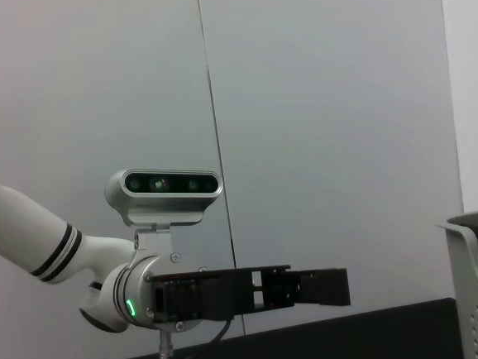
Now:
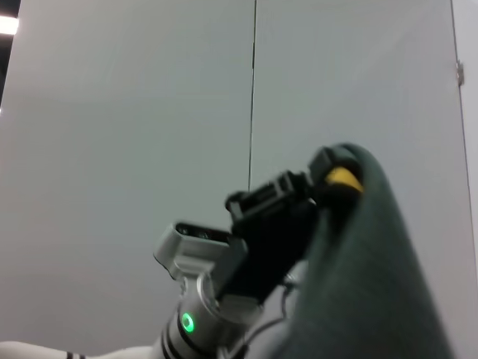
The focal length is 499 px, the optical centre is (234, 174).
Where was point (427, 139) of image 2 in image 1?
out of view
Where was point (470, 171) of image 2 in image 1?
out of view
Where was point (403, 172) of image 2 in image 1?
out of view
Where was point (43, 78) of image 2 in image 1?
out of view
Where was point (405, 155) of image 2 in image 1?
out of view
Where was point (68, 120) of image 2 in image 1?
out of view
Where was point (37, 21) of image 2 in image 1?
out of view
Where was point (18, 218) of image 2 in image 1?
out of view
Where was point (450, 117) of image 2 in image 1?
out of view
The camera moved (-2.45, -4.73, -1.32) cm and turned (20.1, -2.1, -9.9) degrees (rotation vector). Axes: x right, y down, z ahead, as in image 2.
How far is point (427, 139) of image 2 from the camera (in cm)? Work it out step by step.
Same point in image 1: out of view, so can't triangulate
Estimated depth ≈ 89.8 cm
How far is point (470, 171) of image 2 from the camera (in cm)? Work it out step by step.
Same point in image 1: out of view, so can't triangulate
Estimated depth ≈ 88.1 cm
